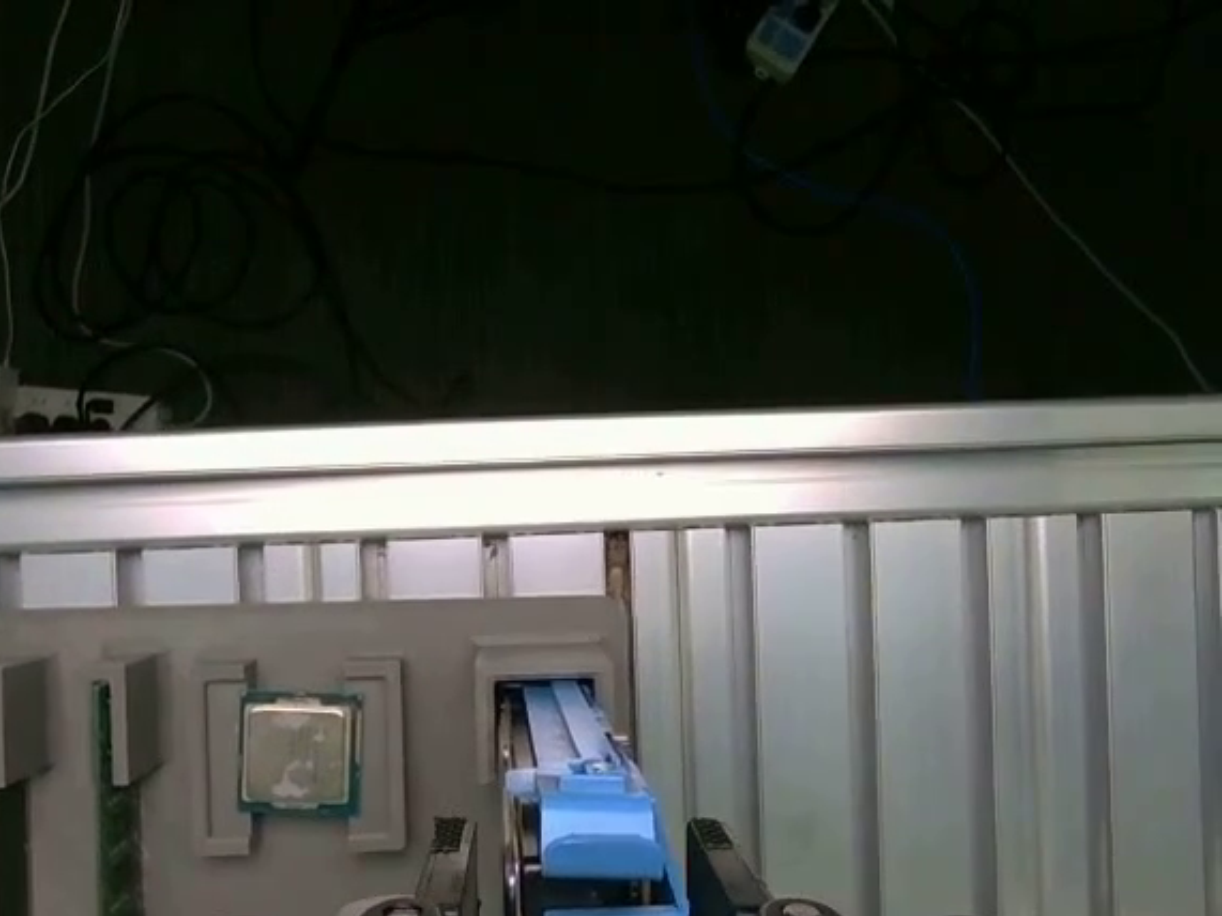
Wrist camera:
Measured from the camera, is the disk farther or closer than the grey holder seen at [431, 643]?
Answer:
Closer
right or left: where does the disk have to go to get to the CPU?
Answer:
Left
Where the grey holder seen at [431, 643] currently is, that's where the CPU seen at [300, 754] should go; what's the move in the camera's left/right, up/down and forward/back directions? Report lengths in millimeters.
Answer:
Right 38 mm / up 32 mm / forward 13 mm
Would a finger opening of 60 mm be wide enough for the CPU?
Answer:
Yes
